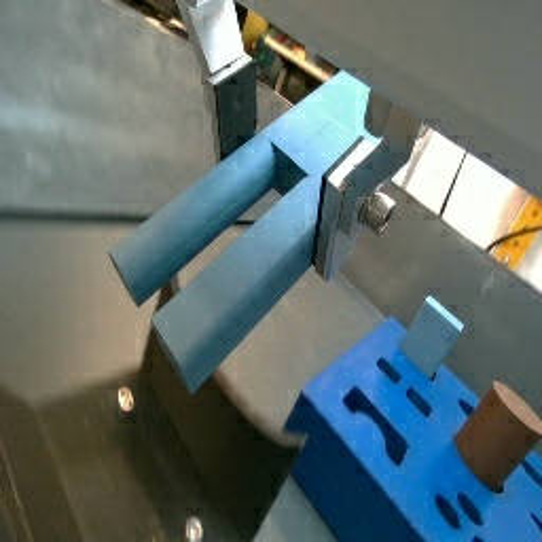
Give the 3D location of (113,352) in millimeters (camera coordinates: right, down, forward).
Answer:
(-115, 47, 249)

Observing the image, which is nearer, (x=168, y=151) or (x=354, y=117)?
(x=354, y=117)

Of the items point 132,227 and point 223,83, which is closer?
point 223,83

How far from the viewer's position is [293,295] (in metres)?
0.45

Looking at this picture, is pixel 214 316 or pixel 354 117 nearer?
pixel 214 316

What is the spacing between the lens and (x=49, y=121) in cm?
32.7

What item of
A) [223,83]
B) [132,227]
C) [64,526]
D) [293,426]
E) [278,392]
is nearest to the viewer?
[223,83]

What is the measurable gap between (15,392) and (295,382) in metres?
0.22

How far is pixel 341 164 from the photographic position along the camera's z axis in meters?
0.10

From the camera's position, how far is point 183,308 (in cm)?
10.5

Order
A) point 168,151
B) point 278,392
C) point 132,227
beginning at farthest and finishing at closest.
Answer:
point 168,151 > point 132,227 > point 278,392

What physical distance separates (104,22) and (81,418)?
0.36m

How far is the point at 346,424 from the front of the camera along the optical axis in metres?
0.23

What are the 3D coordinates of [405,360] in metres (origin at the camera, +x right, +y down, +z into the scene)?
(0.149, 0.072, 0.348)

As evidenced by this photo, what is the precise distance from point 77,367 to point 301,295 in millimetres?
300

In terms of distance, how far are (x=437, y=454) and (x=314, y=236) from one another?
217 millimetres

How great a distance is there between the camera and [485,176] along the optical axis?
54.3 centimetres

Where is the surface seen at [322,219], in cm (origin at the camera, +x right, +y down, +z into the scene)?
(1.9, -1.3, 11.1)

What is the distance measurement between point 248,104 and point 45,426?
0.17 metres

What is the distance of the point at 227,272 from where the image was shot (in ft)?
0.36

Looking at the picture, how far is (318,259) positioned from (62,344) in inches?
7.99

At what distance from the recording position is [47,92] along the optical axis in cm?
32.9

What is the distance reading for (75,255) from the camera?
0.30 metres
